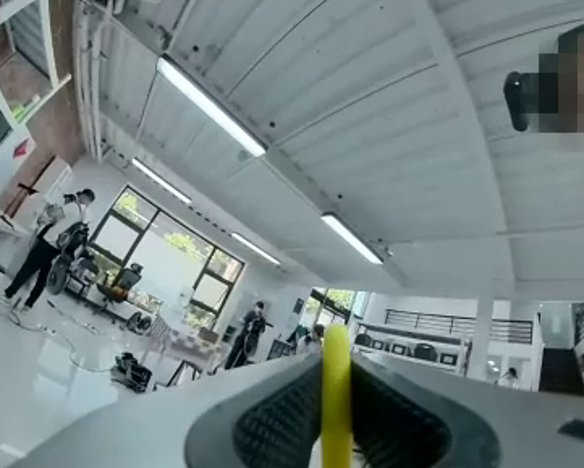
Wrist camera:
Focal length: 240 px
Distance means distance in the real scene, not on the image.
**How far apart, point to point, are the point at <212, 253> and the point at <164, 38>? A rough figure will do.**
My estimate is 5.2 m.

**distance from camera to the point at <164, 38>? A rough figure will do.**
Roughly 1.5 m.

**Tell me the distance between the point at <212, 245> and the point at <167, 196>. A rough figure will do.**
Roughly 1.6 m in a straight line.

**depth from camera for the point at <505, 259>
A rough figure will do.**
It's roughly 2.3 m from the lens.

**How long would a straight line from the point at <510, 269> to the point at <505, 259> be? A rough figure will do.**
Around 0.3 m.

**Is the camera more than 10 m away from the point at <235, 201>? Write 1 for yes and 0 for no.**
0

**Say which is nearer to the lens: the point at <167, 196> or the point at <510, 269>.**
The point at <510, 269> is closer.

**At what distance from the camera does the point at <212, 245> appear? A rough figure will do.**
It's roughly 6.2 m from the lens.

